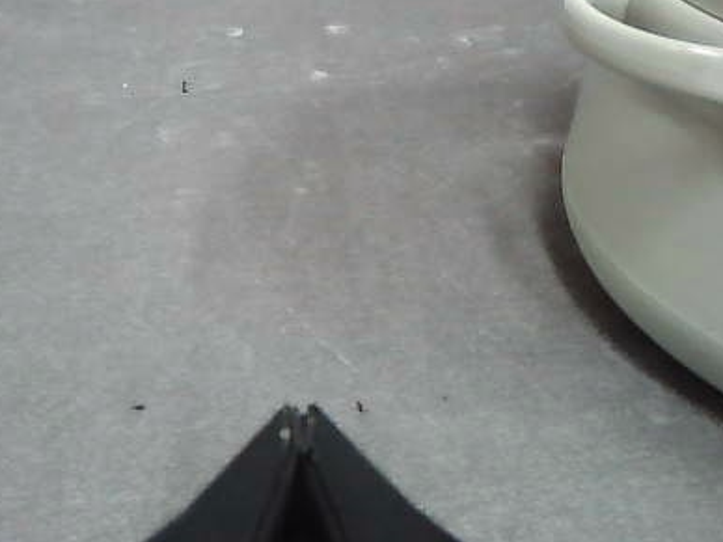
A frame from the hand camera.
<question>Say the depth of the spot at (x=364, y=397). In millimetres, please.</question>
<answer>Depth: 279 mm.</answer>
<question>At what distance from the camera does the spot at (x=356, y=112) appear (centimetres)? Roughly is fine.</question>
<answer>I'd estimate 45 cm.</answer>
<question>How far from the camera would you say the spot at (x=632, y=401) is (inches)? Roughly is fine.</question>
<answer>Depth: 11 in.</answer>
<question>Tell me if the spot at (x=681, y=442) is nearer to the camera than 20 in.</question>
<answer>Yes</answer>
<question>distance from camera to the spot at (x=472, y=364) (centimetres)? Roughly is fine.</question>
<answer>Approximately 29 cm.</answer>
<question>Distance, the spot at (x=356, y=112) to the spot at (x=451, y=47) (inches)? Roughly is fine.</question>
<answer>Looks like 4 in.</answer>
